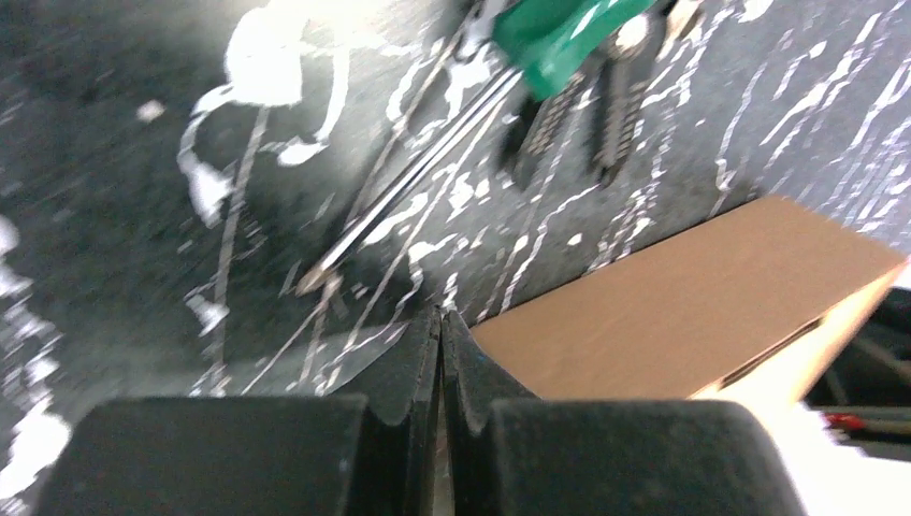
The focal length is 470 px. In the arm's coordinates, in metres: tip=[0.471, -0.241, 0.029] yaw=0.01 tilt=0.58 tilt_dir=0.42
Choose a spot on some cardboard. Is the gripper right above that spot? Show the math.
Cardboard: pixel (719, 316)
Going straight down, the gripper lands at: (429, 306)
Gap right in the image: about 0.094 m
Gap up in the image: about -0.013 m
Image right, in the arm's axes = (cos(yaw), sin(yaw)) = (cos(0.01), sin(0.01)) = (1.000, 0.010)
Image up, in the arm's axes = (-sin(yaw), cos(yaw)) = (-0.010, 1.000)
Move = gap right * image right + gap up * image up = 0.094 * (1.000, 0.010) + (-0.013) * (-0.010, 1.000) = (0.094, -0.012) m
Target = tip + move = (0.471, -0.241) + (0.094, -0.012) = (0.565, -0.253) m
Distance to move = sqrt(0.094^2 + (-0.012)^2) = 0.095 m
Lined up (within 0.02 m)? 0.095 >= 0.02, so no
